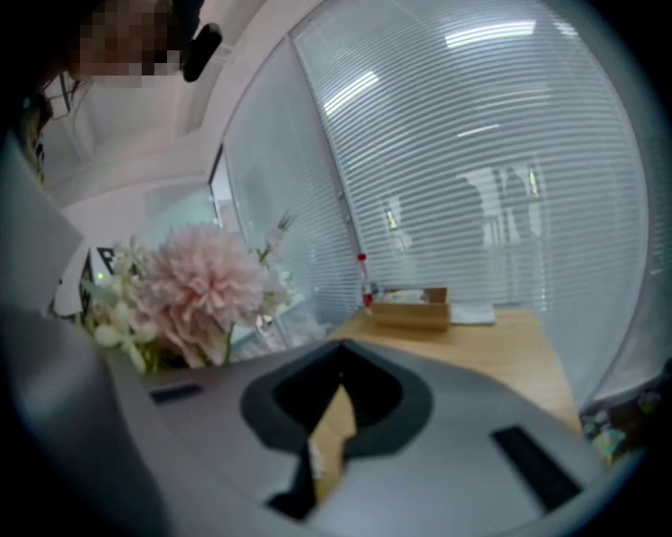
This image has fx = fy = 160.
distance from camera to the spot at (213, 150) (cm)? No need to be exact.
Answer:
129 centimetres.
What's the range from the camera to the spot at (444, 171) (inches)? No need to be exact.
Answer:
14 inches or so.
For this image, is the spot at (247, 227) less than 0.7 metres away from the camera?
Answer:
Nope.
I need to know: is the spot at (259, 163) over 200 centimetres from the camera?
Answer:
Nope.
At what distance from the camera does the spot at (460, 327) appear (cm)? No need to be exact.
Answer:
Somewhere near 35 centimetres.
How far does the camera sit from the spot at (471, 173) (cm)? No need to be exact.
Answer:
Approximately 32 centimetres.
